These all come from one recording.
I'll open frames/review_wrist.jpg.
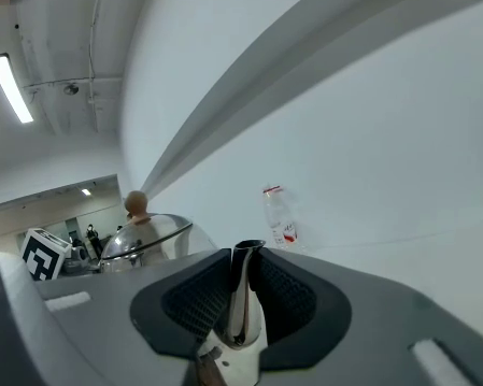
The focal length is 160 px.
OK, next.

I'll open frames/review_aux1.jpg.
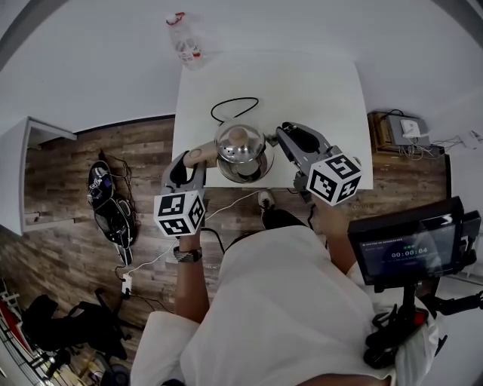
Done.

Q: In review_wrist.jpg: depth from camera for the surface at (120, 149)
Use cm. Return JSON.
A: {"value_cm": 271.1}
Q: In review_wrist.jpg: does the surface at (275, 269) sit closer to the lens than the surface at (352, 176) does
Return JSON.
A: {"value": true}
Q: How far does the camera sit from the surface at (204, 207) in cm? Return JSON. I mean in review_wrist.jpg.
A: {"value_cm": 111.5}
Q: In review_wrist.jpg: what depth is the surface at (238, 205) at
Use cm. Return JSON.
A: {"value_cm": 84.9}
